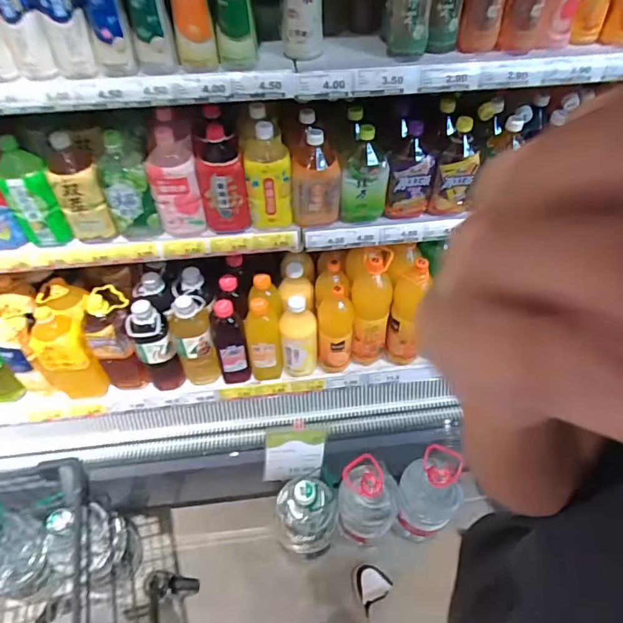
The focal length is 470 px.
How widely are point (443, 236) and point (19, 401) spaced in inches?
42.01

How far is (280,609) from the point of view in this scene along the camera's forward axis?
1.219 m

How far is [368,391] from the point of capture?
4.097 ft

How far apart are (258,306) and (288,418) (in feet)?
1.144

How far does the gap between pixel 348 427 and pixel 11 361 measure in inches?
31.38

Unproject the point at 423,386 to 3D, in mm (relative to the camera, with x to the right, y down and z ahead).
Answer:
(307, 205, 1278)

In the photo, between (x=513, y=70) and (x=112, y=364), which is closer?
(x=513, y=70)

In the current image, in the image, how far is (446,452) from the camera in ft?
3.812

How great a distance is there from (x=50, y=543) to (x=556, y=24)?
1.440 m

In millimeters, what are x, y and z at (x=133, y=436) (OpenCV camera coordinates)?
(-451, 317, 1180)

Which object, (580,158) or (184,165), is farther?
(184,165)

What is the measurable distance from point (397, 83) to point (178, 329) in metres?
0.706

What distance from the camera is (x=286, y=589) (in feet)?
4.099

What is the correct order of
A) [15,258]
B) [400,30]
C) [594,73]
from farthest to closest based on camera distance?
[15,258] > [594,73] > [400,30]

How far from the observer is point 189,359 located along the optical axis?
1127 millimetres

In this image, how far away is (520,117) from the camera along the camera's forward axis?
2.930 feet

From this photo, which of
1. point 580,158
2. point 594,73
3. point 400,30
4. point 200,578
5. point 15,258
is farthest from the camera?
point 200,578

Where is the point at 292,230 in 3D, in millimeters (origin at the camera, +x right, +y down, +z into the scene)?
(-40, -169, 968)

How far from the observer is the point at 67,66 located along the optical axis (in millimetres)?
668

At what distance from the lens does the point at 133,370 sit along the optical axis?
1.166m

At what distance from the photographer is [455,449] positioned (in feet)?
3.828

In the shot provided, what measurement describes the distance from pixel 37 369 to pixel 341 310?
0.709m

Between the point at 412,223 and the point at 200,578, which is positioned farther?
the point at 200,578
